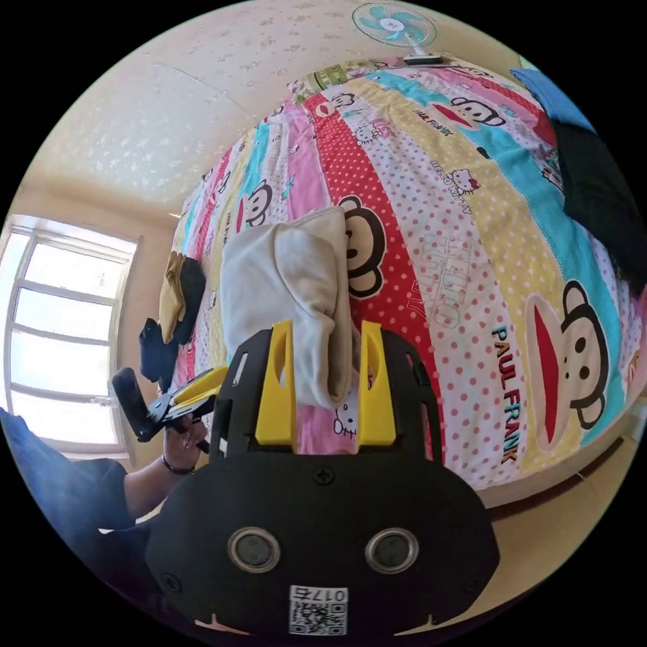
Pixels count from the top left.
pixel [166, 290] distance from lens (inches)	23
pixel [460, 296] depth (from camera) (inches)	8
distance camera to pixel [399, 256] (inches)	10
depth of pixel [403, 173] (inches)	10
farther one between pixel [451, 290] and pixel [167, 316]	pixel [167, 316]
